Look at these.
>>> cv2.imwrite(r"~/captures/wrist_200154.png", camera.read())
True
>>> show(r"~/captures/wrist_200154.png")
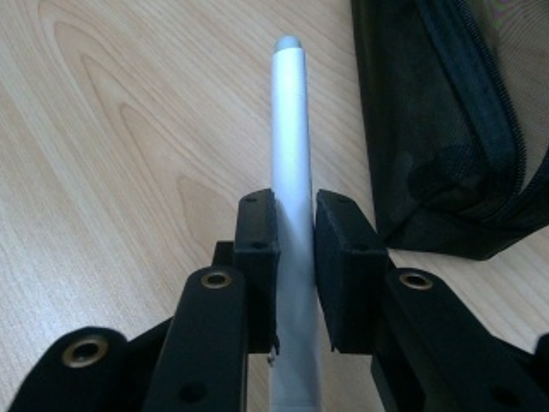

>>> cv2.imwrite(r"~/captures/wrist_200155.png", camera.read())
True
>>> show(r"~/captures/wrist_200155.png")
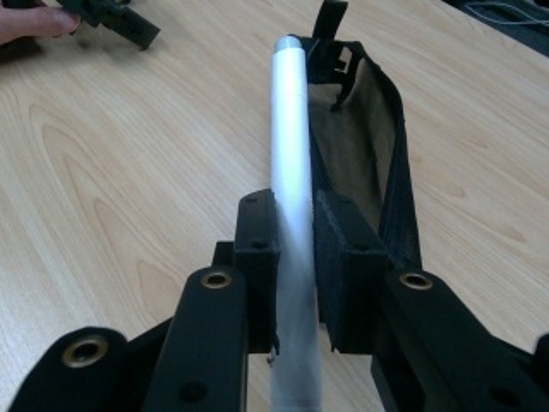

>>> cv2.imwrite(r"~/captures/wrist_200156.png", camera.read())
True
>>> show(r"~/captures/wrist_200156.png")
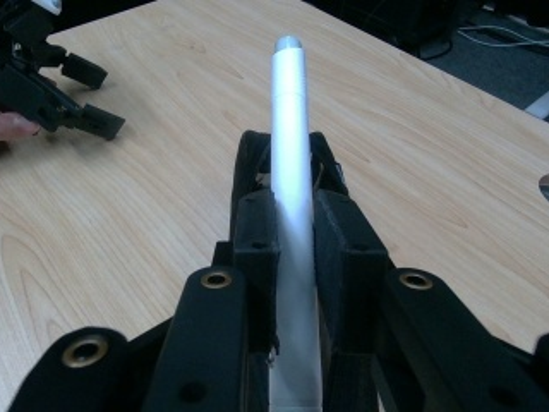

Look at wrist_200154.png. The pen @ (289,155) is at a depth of 115 mm.
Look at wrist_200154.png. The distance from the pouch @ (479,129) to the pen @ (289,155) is 56 mm.
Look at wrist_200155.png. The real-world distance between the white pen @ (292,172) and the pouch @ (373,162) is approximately 170 mm.
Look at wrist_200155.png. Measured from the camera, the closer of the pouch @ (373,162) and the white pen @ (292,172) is the white pen.
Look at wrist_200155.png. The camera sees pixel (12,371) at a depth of 188 mm.
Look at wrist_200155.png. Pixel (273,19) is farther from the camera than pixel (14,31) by 118 mm.
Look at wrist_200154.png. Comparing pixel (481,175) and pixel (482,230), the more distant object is pixel (482,230).
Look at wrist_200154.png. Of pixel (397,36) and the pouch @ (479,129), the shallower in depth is the pouch @ (479,129).
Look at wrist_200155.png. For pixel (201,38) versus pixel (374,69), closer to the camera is pixel (374,69).
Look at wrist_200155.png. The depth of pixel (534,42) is 1712 mm.
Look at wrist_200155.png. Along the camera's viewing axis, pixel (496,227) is 282 mm out.
